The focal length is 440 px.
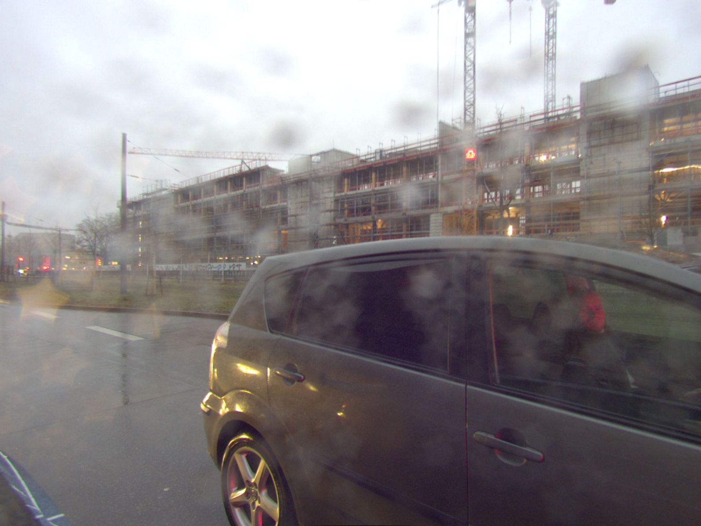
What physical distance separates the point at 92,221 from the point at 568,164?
41349 millimetres

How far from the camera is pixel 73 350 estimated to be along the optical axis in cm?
810

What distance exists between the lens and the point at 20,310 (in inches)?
630

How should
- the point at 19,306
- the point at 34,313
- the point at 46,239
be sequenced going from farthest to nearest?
the point at 46,239 → the point at 19,306 → the point at 34,313

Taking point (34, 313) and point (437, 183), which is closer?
point (34, 313)

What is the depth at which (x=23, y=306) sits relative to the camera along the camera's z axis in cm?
1772

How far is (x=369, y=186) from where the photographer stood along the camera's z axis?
6110 cm

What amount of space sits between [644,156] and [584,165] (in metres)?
4.87

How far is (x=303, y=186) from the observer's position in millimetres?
70920

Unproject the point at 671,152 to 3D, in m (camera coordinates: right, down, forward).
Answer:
(26.51, -8.82, 35.06)

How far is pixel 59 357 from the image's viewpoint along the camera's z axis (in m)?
7.48

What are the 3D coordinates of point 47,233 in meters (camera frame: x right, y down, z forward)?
(-25.44, -2.38, 37.72)

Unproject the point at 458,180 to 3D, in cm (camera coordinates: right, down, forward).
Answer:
(1266, -936, 5041)

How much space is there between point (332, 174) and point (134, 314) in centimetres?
5351

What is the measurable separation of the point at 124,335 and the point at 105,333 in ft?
2.23

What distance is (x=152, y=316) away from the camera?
13.4 m

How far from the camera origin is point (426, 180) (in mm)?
54803

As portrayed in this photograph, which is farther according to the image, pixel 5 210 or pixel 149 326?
pixel 5 210

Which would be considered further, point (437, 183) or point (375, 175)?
point (375, 175)

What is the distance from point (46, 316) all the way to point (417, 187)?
151 ft

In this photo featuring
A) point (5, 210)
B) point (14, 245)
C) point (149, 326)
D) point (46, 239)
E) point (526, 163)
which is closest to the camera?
point (526, 163)

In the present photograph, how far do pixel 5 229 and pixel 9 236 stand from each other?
5194mm

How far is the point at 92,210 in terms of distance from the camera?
3096 cm
